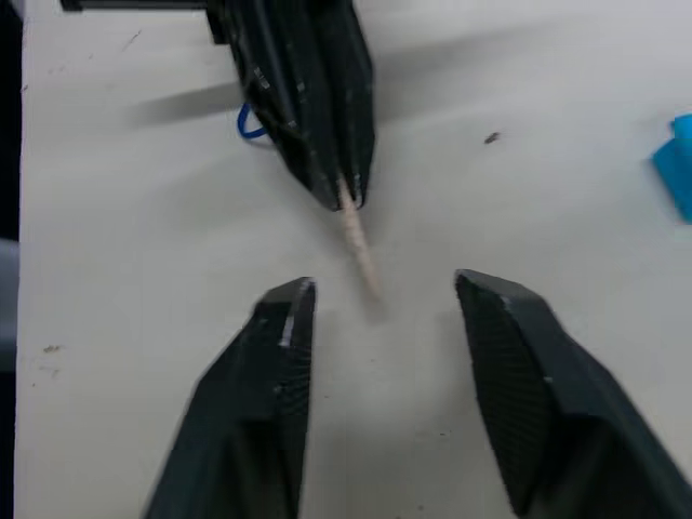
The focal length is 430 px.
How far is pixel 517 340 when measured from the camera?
0.220 ft

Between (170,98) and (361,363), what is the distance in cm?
12.4

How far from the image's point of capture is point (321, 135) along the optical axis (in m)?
0.103

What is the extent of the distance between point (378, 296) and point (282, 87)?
0.197ft

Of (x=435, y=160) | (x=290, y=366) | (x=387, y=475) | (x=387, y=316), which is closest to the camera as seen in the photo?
(x=290, y=366)

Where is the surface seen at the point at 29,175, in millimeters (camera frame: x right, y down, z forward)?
(-109, -28, 145)

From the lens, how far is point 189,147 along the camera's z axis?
5.87 inches

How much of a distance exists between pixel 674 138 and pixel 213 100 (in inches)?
6.34

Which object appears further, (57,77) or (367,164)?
(57,77)

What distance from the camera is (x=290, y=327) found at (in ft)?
0.237

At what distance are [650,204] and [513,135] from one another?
0.166 ft

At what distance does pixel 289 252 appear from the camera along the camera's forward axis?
0.127 metres

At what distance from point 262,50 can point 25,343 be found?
10.2cm

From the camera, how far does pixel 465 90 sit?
161mm

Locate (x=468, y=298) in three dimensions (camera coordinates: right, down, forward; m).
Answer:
(0.027, 0.009, 0.094)

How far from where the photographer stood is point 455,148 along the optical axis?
0.147 metres

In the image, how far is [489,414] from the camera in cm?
8.1

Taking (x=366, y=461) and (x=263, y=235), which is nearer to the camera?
(x=366, y=461)

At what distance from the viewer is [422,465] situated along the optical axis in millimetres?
94

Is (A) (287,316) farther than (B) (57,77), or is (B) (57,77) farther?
(B) (57,77)

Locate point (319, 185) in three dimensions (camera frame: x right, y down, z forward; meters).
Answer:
(-0.007, -0.018, 0.108)

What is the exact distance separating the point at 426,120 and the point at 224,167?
0.241ft

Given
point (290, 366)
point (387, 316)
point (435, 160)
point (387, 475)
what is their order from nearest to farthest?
point (290, 366), point (387, 475), point (387, 316), point (435, 160)
